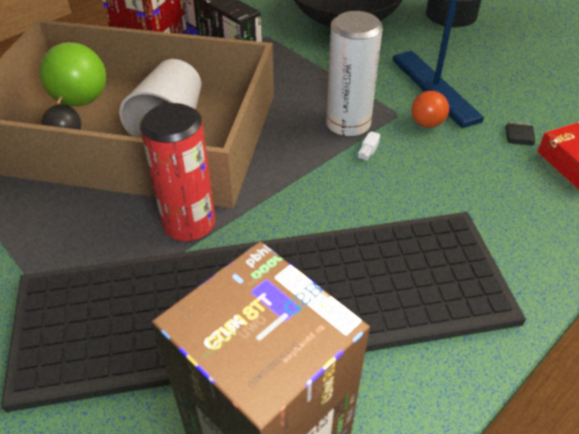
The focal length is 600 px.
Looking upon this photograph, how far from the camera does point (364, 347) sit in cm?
28.9

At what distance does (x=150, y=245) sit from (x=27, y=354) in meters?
0.152

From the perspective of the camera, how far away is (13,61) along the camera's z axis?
2.293 feet

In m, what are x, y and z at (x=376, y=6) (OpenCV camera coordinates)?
(0.131, -0.315, 0.903)

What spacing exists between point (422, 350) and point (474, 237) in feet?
0.428

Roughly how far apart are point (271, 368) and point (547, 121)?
59.0 cm

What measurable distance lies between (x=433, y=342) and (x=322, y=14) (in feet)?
1.626

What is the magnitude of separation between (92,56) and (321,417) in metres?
0.506

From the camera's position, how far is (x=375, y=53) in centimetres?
62.7

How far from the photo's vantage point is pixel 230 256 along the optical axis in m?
0.560

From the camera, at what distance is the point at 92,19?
104.49 inches

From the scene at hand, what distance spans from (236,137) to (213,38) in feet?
0.594

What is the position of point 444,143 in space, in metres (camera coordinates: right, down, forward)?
(0.179, -0.085, 0.697)

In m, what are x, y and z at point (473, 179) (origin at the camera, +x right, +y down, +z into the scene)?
(0.200, -0.040, 0.655)

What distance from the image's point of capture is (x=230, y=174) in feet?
1.933

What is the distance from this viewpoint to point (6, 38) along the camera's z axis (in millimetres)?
2534

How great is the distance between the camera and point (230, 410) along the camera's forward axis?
0.859 feet

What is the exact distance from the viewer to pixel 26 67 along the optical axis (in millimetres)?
726
